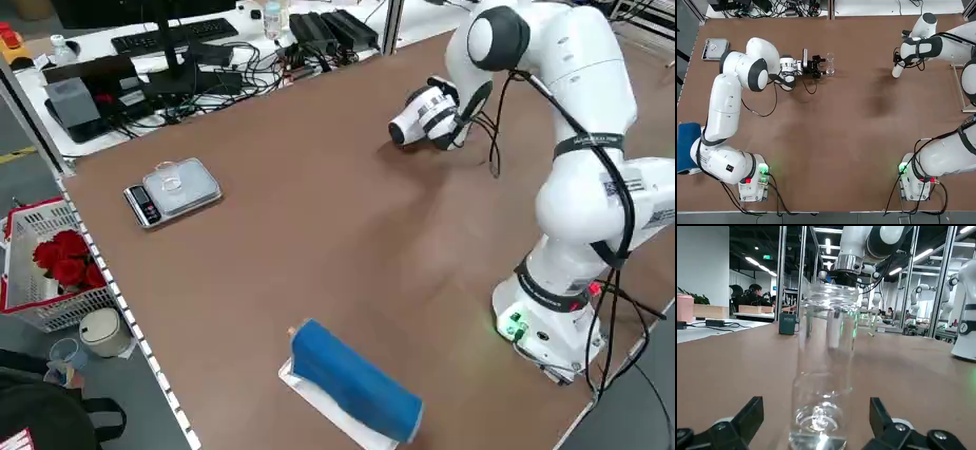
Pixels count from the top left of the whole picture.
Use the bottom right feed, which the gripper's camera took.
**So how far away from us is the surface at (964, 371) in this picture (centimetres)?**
The surface at (964, 371) sits about 51.7 centimetres away.

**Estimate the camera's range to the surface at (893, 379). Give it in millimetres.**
That's 408 millimetres.

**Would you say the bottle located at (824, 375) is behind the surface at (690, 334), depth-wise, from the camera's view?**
no

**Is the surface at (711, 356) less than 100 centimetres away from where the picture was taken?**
yes

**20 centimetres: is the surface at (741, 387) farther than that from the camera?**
yes

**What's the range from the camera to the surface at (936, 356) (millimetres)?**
708 millimetres from the camera.

